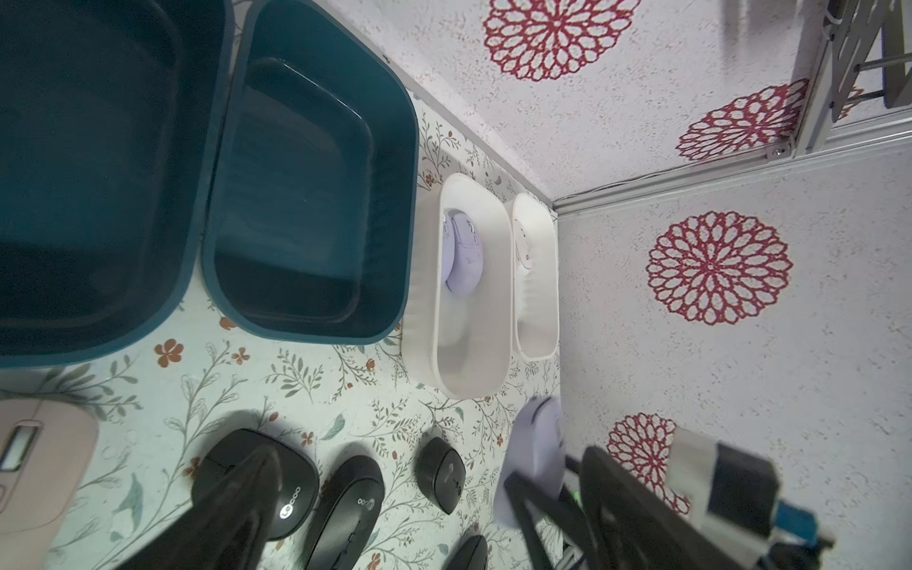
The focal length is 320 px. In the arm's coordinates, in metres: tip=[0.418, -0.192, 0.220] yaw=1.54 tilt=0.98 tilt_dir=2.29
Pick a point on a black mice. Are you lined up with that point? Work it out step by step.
Black mice: at (235, 446)
Going straight down, the gripper lands at: (219, 382)
Error right in the image ≈ 0.009 m
Error up in the image ≈ -0.042 m
Image right, in the arm's axes = (cos(yaw), sin(yaw)) = (cos(1.54), sin(1.54)) = (0.031, 1.000)
Image up, in the arm's axes = (-sin(yaw), cos(yaw)) = (-1.000, 0.031)
Move = error right × image right + error up × image up = 0.009 × (0.031, 1.000) + (-0.042) × (-1.000, 0.031) = (0.042, 0.008) m
Target = tip + move = (0.418, -0.192) + (0.042, 0.008) = (0.460, -0.184) m
Distance to move = √(0.042² + 0.008²) = 0.043 m
Lined up (within 0.02 m)? 0.043 ≥ 0.02, so no
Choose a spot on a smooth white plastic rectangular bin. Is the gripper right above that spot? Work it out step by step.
Smooth white plastic rectangular bin: at (457, 331)
Going straight down, the gripper lands at: (219, 382)
Error right in the image ≈ 0.285 m
Error up in the image ≈ 0.034 m
Image right, in the arm's axes = (cos(yaw), sin(yaw)) = (cos(1.54), sin(1.54)) = (0.031, 1.000)
Image up, in the arm's axes = (-sin(yaw), cos(yaw)) = (-1.000, 0.031)
Move = error right × image right + error up × image up = 0.285 × (0.031, 1.000) + 0.034 × (-1.000, 0.031) = (-0.025, 0.286) m
Target = tip + move = (0.418, -0.192) + (-0.025, 0.286) = (0.393, 0.094) m
Distance to move = √((-0.025)² + 0.286²) = 0.287 m
Lined up (within 0.02 m)? 0.287 ≥ 0.02, so no
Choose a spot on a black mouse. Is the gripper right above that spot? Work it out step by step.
Black mouse: at (438, 470)
Going straight down, the gripper lands at: (219, 382)
Error right in the image ≈ 0.219 m
Error up in the image ≈ -0.115 m
Image right, in the arm's axes = (cos(yaw), sin(yaw)) = (cos(1.54), sin(1.54)) = (0.031, 1.000)
Image up, in the arm's axes = (-sin(yaw), cos(yaw)) = (-1.000, 0.031)
Move = error right × image right + error up × image up = 0.219 × (0.031, 1.000) + (-0.115) × (-1.000, 0.031) = (0.122, 0.215) m
Target = tip + move = (0.418, -0.192) + (0.122, 0.215) = (0.540, 0.023) m
Distance to move = √(0.122² + 0.215²) = 0.247 m
Lined up (within 0.02 m)? 0.247 ≥ 0.02, so no
